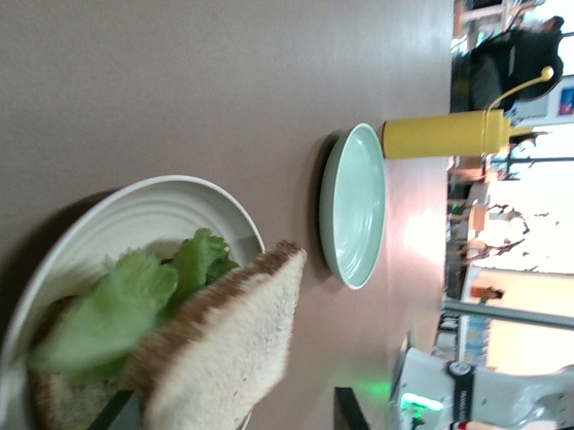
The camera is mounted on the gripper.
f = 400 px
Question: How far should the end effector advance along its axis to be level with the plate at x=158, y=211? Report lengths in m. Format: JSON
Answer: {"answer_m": 0.071}

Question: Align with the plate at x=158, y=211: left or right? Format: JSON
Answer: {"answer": "left"}

